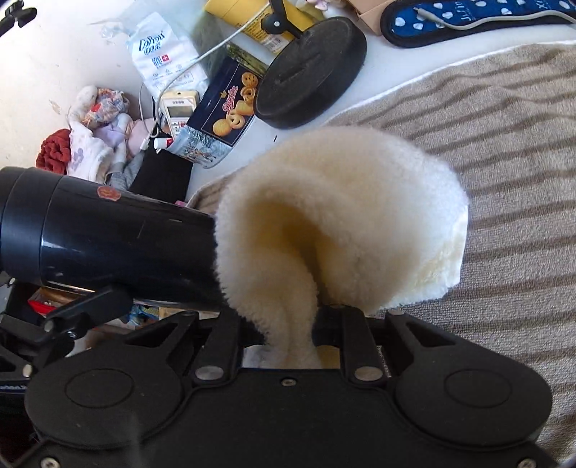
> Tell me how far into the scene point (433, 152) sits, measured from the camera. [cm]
~14.1cm
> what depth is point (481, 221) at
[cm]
~11.0cm
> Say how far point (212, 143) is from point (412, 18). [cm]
~30.6cm
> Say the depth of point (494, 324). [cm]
~9.1cm
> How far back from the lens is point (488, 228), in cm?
~10.7cm
